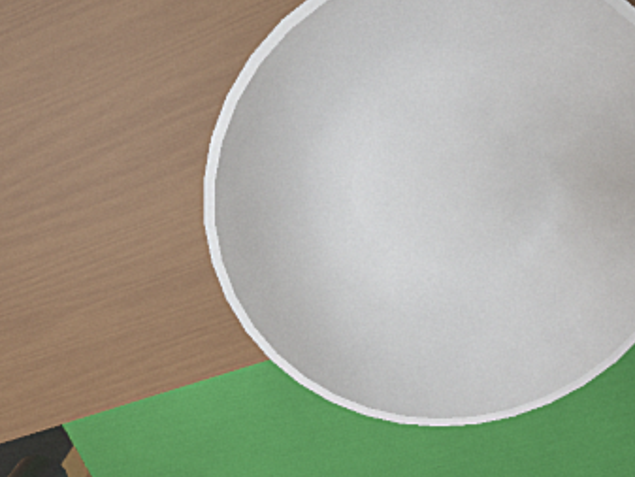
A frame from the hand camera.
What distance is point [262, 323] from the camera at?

203 mm.

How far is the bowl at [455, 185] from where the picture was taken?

219 mm.

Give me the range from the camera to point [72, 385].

264 mm.

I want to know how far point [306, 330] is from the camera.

214 mm.

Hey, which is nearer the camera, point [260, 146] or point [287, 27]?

Point [287, 27].

